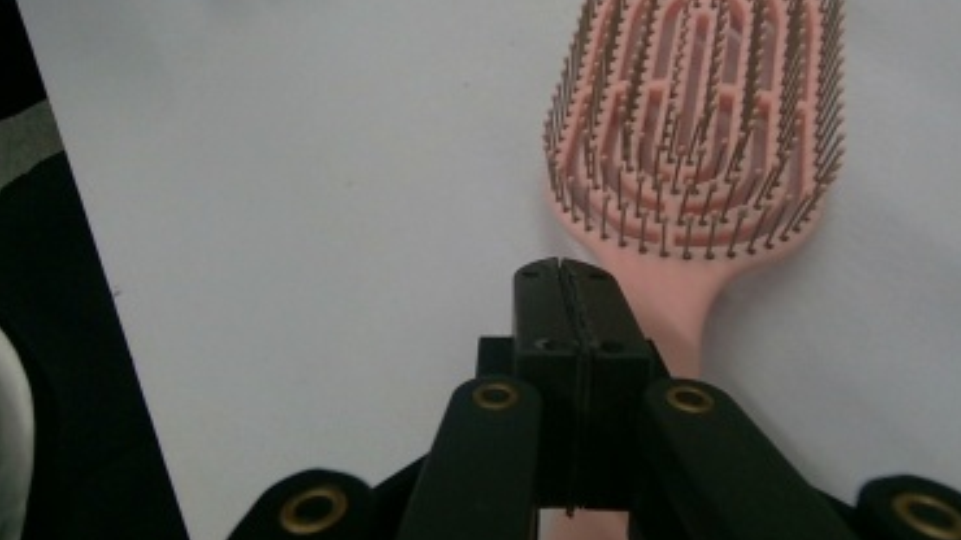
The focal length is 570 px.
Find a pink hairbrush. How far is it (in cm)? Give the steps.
Position in the image: (697, 138)
Edge pixels: (549, 163), (837, 163)
Span in the image = 837 − 549 = 288 px
True span ≈ 7.1 cm
Distance from the camera = focal length × true span ÷ span in the image = 570 × 7.1 ÷ 288 = 14.1 cm
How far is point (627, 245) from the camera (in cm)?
12.3
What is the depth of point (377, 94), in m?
0.192
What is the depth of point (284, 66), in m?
0.207
